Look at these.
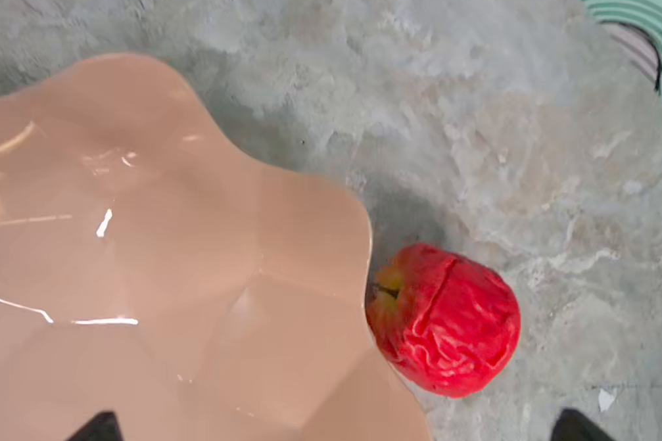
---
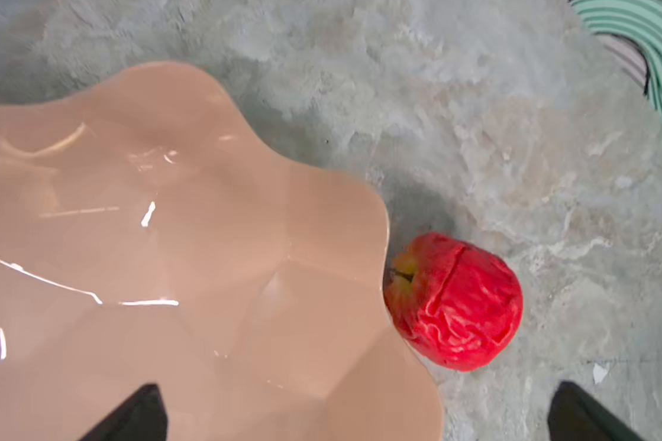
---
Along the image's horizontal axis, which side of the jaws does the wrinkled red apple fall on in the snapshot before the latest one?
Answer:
Right.
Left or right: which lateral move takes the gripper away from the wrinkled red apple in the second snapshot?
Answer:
Left.
